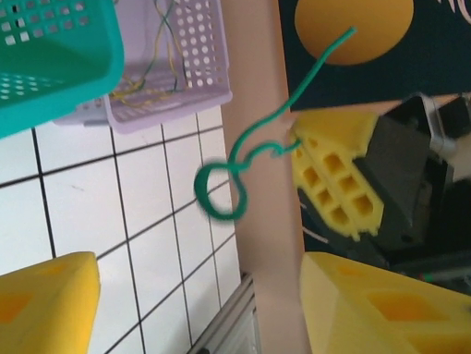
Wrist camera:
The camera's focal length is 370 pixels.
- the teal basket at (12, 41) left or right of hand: left
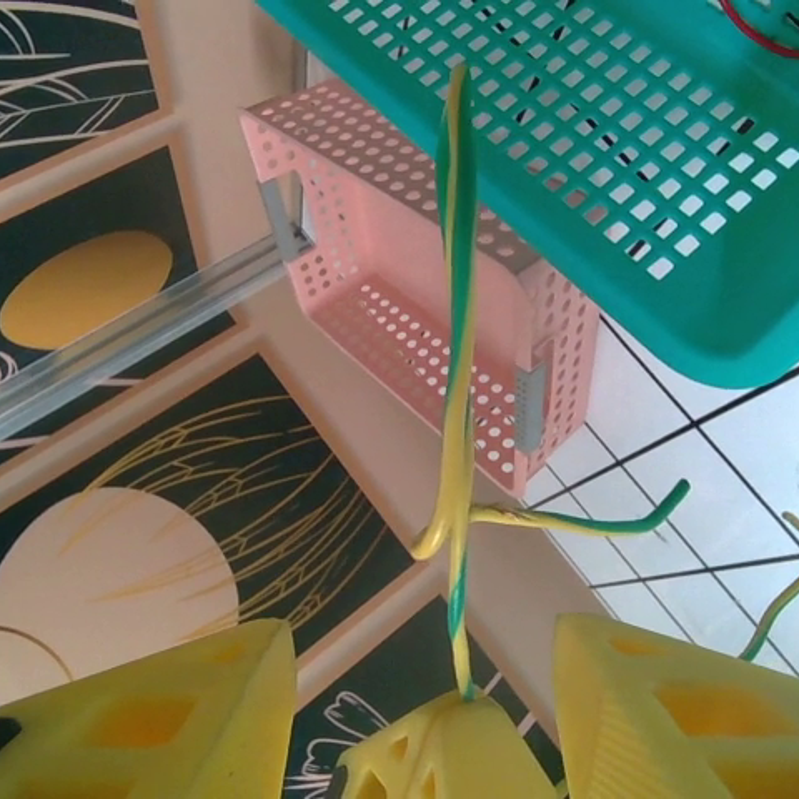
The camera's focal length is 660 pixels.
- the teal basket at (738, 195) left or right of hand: right
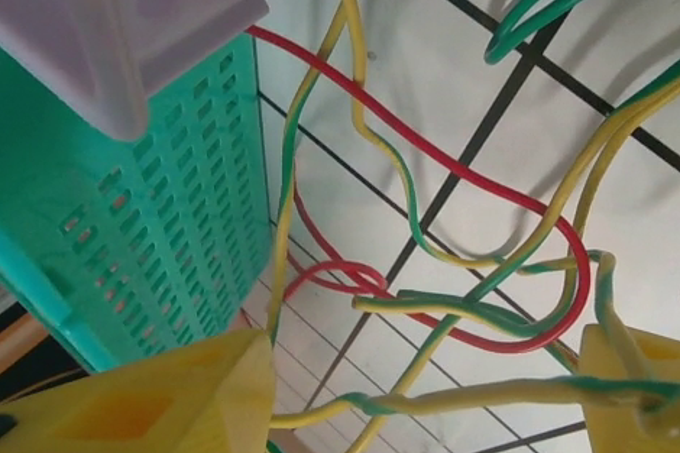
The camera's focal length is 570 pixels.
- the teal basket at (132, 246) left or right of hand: left
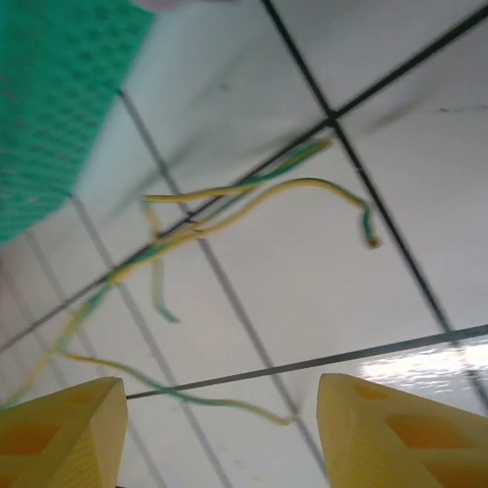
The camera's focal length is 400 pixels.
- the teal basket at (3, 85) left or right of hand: left
